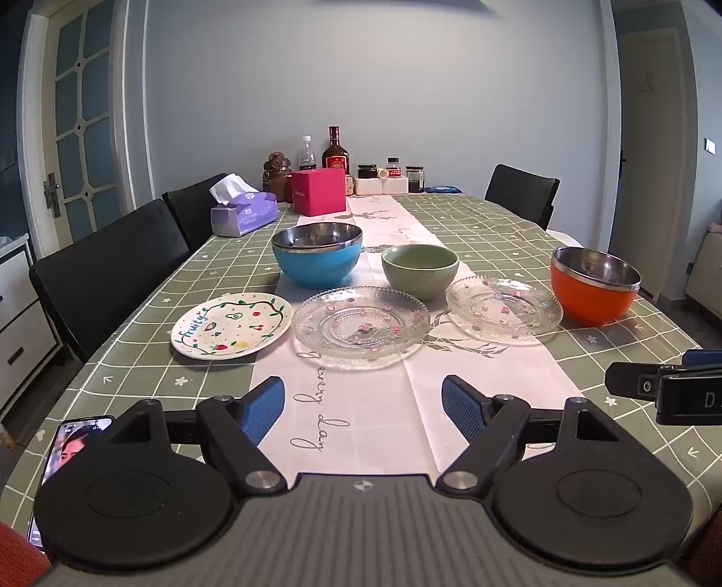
[INFO] additional distance the desk @ (x=518, y=235) beyond pixel (x=125, y=224) (mm): 174
[INFO] estimated 3D distance, the desk @ (x=518, y=235) to pixel (x=73, y=291) (mm): 829
[INFO] pixel (x=318, y=67) z-depth (mm): 1025
[INFO] estimated depth of pixel (x=73, y=291) (mm): 325
